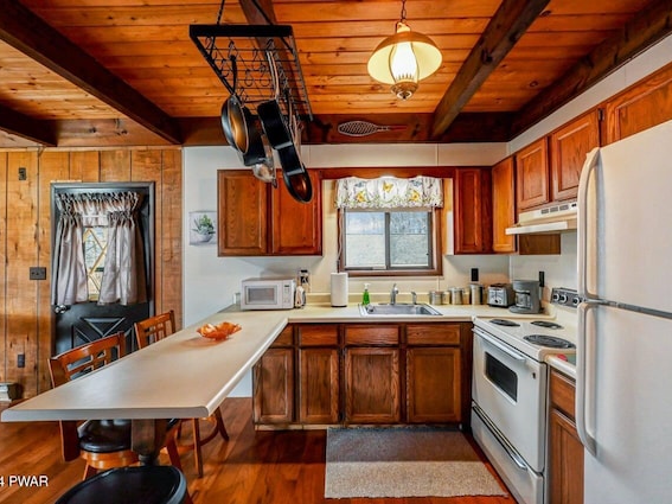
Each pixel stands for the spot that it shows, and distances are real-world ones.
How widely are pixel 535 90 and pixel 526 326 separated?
1.77 m

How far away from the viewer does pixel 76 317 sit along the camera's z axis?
306 centimetres

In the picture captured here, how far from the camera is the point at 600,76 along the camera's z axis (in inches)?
75.3

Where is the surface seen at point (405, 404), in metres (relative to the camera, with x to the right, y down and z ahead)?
(0.52, 1.14, 2.47)

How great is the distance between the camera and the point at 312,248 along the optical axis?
283 centimetres

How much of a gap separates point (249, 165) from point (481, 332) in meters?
1.88

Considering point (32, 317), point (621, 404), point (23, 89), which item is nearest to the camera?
point (621, 404)

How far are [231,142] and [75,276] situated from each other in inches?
95.2

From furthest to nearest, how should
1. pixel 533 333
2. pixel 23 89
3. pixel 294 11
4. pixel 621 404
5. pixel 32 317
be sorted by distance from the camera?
pixel 32 317
pixel 23 89
pixel 533 333
pixel 294 11
pixel 621 404

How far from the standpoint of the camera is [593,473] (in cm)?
119

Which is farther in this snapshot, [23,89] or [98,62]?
[23,89]

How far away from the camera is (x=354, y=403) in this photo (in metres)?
2.48

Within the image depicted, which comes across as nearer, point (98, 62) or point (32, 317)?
point (98, 62)

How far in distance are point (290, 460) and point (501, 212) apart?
2.42 m

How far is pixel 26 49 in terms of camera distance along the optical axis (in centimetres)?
165

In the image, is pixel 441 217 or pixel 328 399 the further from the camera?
pixel 441 217

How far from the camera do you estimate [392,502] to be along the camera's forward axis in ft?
5.99

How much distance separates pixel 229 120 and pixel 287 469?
2.09 meters

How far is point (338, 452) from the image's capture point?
7.42 ft

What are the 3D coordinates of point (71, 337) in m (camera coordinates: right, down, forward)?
(-2.43, 0.78, 3.07)

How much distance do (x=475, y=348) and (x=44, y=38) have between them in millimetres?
3148

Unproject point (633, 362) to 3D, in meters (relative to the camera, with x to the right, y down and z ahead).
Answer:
(0.91, 0.34, 1.00)

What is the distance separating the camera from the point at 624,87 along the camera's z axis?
1775 millimetres
